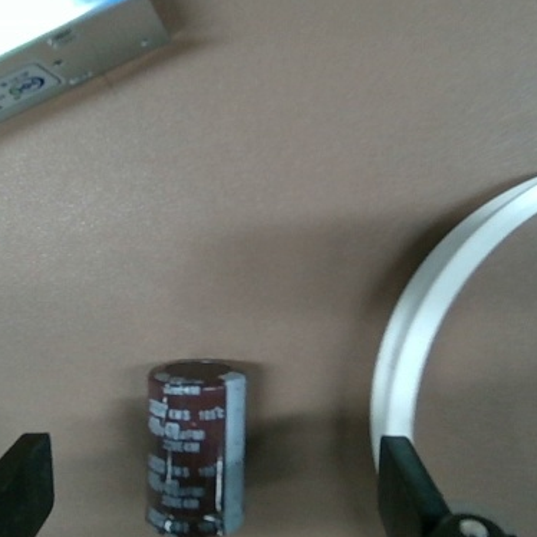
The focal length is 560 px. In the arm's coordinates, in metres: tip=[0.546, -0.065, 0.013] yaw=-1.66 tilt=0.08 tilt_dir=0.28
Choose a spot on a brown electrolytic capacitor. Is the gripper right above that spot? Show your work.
Brown electrolytic capacitor: pixel (195, 448)
Where the gripper would land: (215, 466)
Gap right in the image ≈ -0.004 m
Gap up in the image ≈ 0.009 m
Image right, in the arm's axes = (cos(yaw), sin(yaw)) = (cos(-1.66), sin(-1.66)) = (-0.089, -0.996)
Image up, in the arm's axes = (-sin(yaw), cos(yaw)) = (0.996, -0.089)
Move = gap right · image right + gap up · image up = -0.004 · (-0.089, -0.996) + 0.009 · (0.996, -0.089) = (0.009, 0.003) m
Target = tip + move = (0.546, -0.065) + (0.009, 0.003) = (0.555, -0.062) m
Length of the move = √(0.009² + 0.003²) = 0.009 m
Lined up (within 0.02 m)? 0.009 < 0.02, so yes
